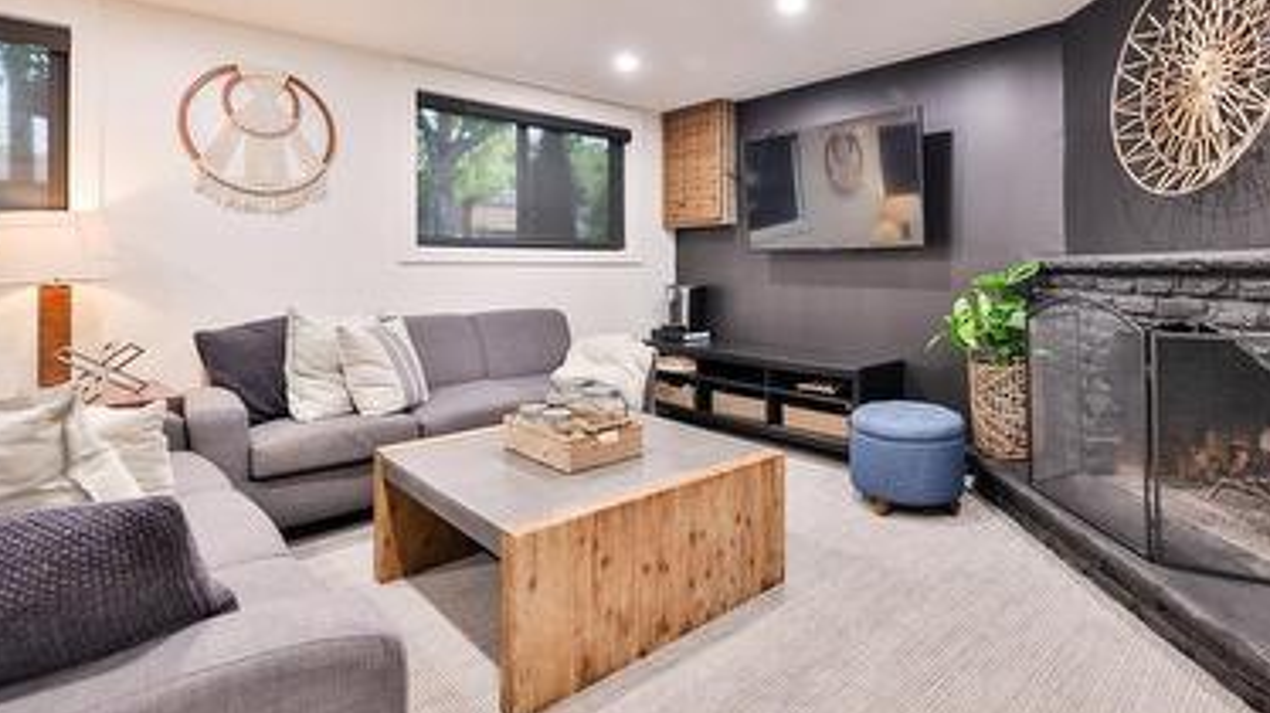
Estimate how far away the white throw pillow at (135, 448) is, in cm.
173.7
